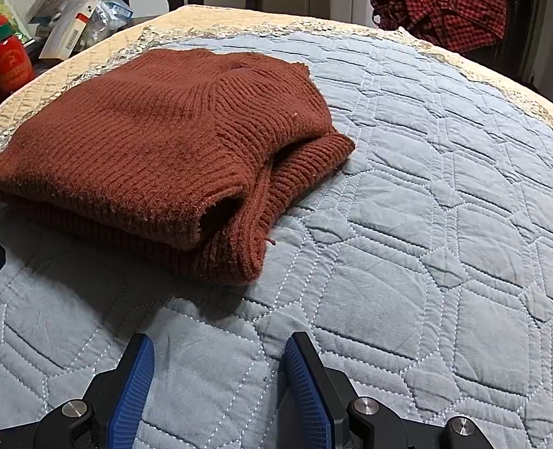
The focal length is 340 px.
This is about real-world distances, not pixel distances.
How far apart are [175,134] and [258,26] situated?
364 mm

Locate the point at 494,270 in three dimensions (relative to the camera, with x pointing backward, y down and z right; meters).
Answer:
(-0.143, 0.019, 0.109)

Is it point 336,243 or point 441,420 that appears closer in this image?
point 441,420

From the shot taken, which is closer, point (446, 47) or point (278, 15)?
point (278, 15)

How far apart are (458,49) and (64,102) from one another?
1026mm

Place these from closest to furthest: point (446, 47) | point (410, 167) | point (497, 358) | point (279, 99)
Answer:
point (497, 358), point (279, 99), point (410, 167), point (446, 47)

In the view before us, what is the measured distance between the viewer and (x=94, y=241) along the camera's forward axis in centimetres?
13.4

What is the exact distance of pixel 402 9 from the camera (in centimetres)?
80.7

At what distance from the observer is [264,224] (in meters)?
0.14

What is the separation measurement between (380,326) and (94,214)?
0.11 meters

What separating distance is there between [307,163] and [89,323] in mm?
116

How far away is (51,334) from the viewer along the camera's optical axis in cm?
10.4

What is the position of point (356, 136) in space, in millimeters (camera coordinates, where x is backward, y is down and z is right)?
(-212, -56, 53)

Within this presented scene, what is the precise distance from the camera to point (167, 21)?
446 millimetres

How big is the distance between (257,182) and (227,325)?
0.187 feet

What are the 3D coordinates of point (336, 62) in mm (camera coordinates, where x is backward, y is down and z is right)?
(-314, -163, 65)

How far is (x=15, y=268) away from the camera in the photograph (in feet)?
0.40

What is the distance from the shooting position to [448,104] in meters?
0.27

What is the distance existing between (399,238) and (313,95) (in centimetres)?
9.6

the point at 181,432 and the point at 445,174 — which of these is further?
the point at 445,174

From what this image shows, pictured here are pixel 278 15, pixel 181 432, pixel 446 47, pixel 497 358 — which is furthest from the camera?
pixel 446 47

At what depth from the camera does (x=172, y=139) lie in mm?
130

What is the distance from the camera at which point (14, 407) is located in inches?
3.18
